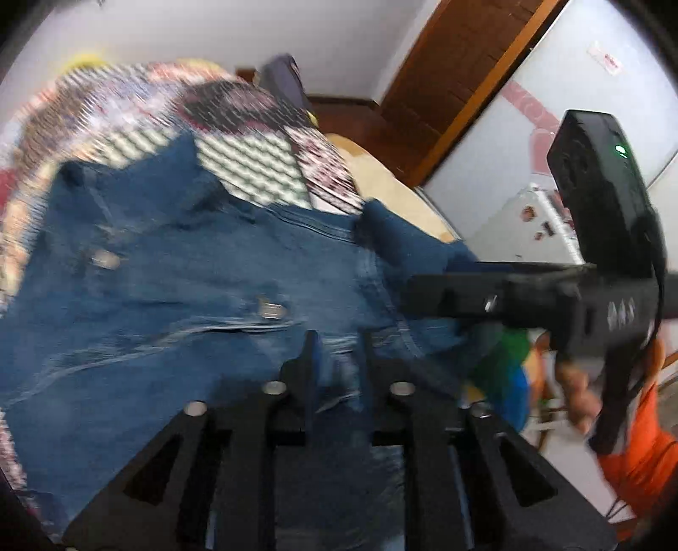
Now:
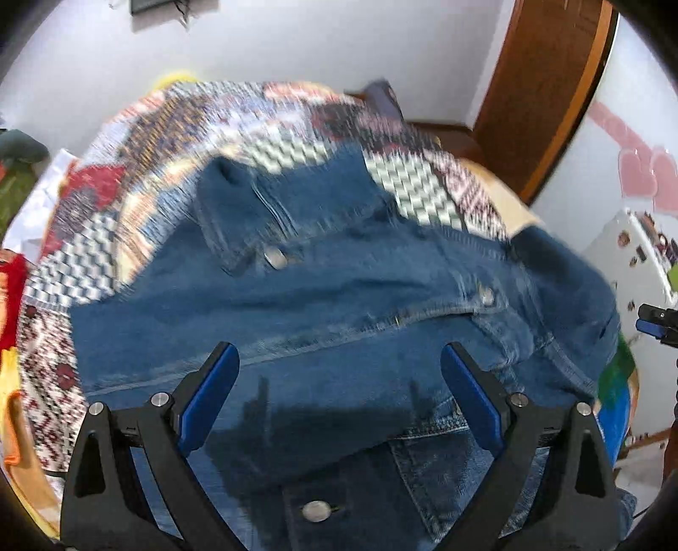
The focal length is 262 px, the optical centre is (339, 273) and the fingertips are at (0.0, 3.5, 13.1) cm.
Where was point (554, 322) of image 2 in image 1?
[403, 309]
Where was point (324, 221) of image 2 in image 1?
[147, 215]
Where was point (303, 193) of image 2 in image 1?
[133, 188]
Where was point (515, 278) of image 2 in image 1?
[358, 260]
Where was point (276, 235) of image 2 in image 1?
[103, 237]
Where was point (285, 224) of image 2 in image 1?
[113, 224]
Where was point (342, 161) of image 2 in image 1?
[172, 150]
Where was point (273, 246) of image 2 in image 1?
[101, 248]
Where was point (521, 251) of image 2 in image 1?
[365, 231]
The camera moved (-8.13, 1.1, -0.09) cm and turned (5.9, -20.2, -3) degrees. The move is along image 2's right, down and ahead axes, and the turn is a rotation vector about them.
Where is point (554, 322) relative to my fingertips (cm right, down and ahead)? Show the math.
In image 1: (403, 309)
Lens distortion: too large to triangulate
Estimated depth ≈ 18.9 cm
Right of the camera ≈ 21.1 cm
Down from the camera ≈ 4.8 cm
From the fingertips = (right, down, depth) − fingertips = (21.1, 4.8, 18.9) − (0.0, 3.5, 13.1) = (21.1, 1.3, 5.8) cm
If I closed now, would that point be between the fingertips? no
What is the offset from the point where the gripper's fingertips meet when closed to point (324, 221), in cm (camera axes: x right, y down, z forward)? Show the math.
In image 1: (147, 215)
Lens distortion: too large to triangulate
Estimated depth ≈ 24.0 cm
Right of the camera = (x − centre x) × depth / focal length = (324 − 339) × 24.0 / 262 = -1.4 cm
Down from the camera = (y − centre y) × depth / focal length = (221 − 273) × 24.0 / 262 = -4.8 cm
From the fingertips = (right, down, depth) − fingertips = (-1.4, -4.8, 24.0) − (0.0, 3.5, 13.1) = (-1.4, -8.3, 10.9) cm
If I closed now, would that point be between the fingertips? no
